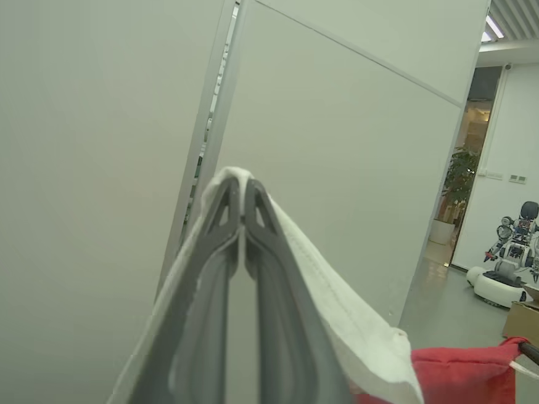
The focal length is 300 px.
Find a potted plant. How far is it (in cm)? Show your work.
Location: (460, 178)
Edges: (441, 243), (468, 148)
Span in pixels = √((468 − 441)² + (243 − 148)²) = 99 px
Actual span ≈ 141.7 cm
Depth = focal length × actual span / span in pixels = 300 × 141.7 / 99 = 429.4 cm
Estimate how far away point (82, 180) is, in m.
0.638
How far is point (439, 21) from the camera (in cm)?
103.7
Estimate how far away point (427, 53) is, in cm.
103.5
